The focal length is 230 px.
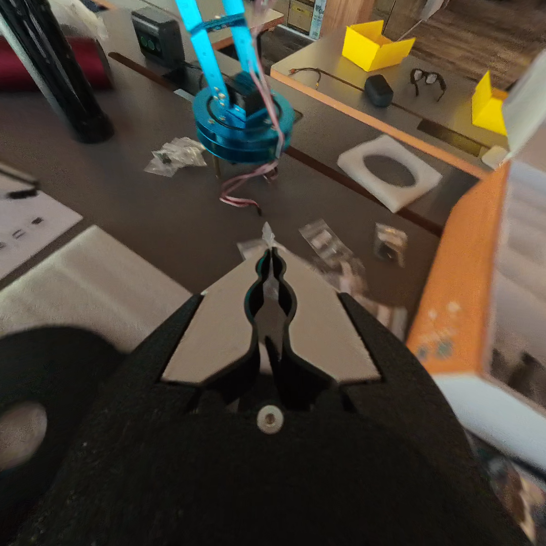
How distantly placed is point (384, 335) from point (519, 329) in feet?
0.776

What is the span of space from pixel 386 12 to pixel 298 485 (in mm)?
4167

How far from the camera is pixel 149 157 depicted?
32.3 centimetres

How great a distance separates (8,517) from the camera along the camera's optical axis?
0.491ft

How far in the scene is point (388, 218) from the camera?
32.5 centimetres

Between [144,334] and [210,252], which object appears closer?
[144,334]

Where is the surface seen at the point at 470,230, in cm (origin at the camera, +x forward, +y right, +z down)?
(25.5, 21.9, -4.8)

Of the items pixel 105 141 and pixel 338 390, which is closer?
pixel 338 390

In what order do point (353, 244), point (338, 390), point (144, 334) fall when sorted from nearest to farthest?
point (338, 390)
point (144, 334)
point (353, 244)

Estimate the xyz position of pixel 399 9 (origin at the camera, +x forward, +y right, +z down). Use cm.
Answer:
(289.8, 159.5, -332.9)

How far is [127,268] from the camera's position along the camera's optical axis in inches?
9.49

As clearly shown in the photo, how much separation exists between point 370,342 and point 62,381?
9.53 inches

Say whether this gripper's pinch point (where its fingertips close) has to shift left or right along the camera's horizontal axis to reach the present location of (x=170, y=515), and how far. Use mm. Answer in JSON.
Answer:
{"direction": "left", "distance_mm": 17}

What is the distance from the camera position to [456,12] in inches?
166.13

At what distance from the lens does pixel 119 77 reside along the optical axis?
402 millimetres

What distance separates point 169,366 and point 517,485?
0.934 ft

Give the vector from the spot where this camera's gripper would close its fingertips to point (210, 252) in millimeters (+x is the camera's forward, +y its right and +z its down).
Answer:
(113, -72, -8)

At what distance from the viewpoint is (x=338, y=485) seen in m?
0.042

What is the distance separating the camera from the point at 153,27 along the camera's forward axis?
0.386m

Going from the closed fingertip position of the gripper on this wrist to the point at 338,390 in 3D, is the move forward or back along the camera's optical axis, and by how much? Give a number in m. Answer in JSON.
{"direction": "back", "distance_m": 0.091}

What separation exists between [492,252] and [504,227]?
0.241 ft

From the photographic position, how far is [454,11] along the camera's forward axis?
423.9 centimetres

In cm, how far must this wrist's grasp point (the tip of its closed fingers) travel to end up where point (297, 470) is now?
12.1

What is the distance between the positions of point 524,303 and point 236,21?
39.0cm

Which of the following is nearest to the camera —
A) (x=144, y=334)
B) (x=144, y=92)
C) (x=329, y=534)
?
(x=329, y=534)

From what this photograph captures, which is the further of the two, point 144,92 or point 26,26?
point 144,92

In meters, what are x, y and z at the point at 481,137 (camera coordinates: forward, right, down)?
(0.956, 0.870, -0.565)
